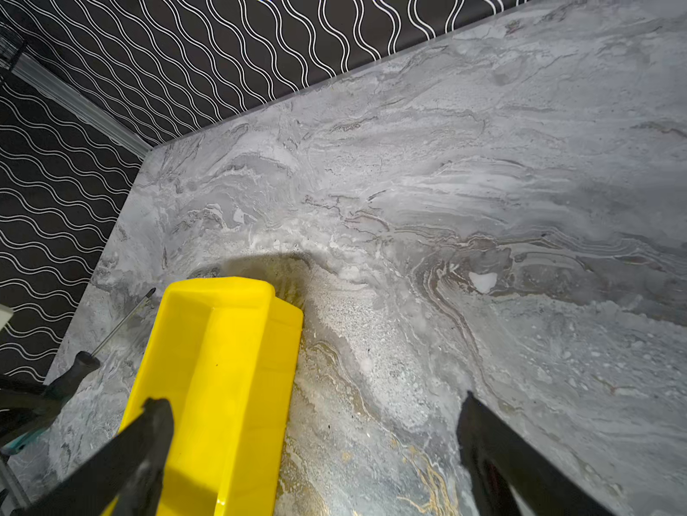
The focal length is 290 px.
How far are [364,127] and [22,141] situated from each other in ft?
2.56

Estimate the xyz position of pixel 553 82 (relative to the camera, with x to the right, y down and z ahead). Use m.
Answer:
(0.202, -0.160, 0.296)

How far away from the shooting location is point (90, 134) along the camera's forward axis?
69.5 centimetres

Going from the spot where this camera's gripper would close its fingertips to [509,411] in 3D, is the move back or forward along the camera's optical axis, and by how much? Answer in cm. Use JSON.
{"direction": "forward", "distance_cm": 12.8}

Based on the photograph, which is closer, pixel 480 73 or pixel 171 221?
pixel 480 73

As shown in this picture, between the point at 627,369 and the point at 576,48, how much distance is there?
0.909 ft

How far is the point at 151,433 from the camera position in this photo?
0.250ft

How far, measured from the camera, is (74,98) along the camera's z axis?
647 millimetres

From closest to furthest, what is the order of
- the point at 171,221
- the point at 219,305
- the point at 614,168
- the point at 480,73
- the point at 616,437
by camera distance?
the point at 616,437 < the point at 614,168 < the point at 480,73 < the point at 219,305 < the point at 171,221

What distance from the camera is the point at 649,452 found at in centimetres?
19.0

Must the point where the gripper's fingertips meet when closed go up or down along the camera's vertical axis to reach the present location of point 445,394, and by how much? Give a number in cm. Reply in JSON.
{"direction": "down", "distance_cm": 5.5}

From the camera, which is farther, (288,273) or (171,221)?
(171,221)

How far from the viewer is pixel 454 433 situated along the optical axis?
23.2cm

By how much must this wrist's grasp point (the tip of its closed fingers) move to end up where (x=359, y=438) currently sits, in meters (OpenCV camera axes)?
(0.022, 0.100, 0.165)

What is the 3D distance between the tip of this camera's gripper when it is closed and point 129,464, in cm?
5.1

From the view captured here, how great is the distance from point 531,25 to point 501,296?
0.29 meters

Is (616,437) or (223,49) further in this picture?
(223,49)

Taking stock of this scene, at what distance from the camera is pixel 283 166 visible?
0.45 meters

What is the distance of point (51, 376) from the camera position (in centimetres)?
55.6

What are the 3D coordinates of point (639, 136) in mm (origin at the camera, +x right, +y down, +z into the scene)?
(231, -90, 248)

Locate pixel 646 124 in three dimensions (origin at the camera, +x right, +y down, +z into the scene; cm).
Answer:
(23.7, -9.9, 24.9)

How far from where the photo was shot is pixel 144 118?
69.2 centimetres

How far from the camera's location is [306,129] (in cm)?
45.3

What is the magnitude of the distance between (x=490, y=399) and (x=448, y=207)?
16.3cm

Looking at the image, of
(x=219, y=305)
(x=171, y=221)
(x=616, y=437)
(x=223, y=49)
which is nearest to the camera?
(x=616, y=437)

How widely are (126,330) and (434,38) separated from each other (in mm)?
660

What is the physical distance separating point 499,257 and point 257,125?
0.46 metres
